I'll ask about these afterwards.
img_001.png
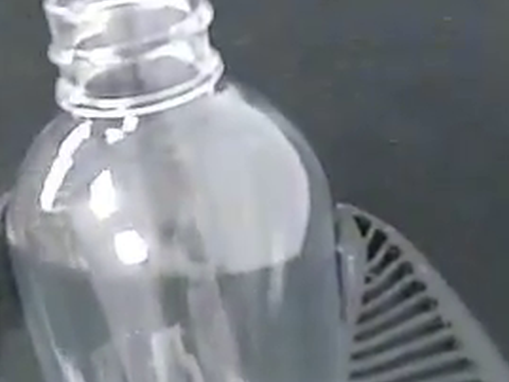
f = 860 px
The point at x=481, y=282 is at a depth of 9.6in.
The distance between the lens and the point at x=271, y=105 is 10.4in.
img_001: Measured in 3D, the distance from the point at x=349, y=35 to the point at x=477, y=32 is 1.5in.
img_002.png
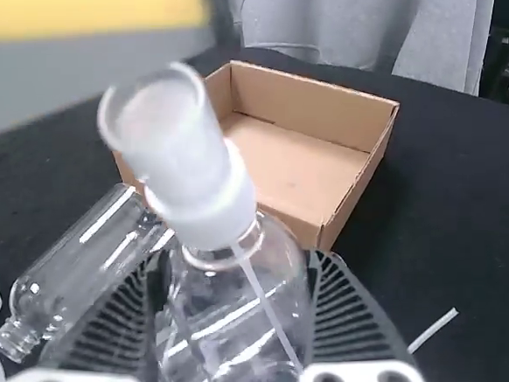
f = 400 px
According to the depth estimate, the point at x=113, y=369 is 3.3in from the camera.
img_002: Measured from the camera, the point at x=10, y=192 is 12.1in away.
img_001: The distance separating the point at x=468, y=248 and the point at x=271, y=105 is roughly 2.8in.
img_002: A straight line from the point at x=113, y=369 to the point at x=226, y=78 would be 11.9in long.
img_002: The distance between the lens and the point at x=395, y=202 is 11.4in.
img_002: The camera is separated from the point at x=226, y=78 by 13.9in.
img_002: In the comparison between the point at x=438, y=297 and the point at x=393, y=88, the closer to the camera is the point at x=438, y=297.
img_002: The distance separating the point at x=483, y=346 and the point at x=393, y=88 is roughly 10.6in.
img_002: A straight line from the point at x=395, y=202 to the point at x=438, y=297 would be 3.0in long.
